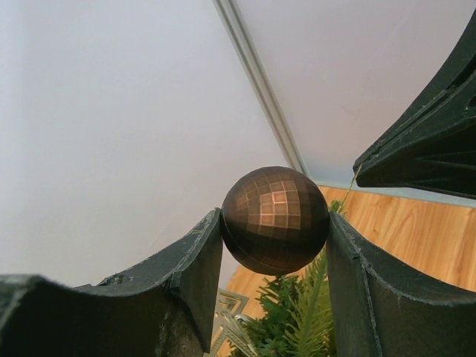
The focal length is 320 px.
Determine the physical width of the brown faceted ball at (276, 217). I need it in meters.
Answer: 0.043 m.
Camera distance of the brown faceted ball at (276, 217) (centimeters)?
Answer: 12.2 cm.
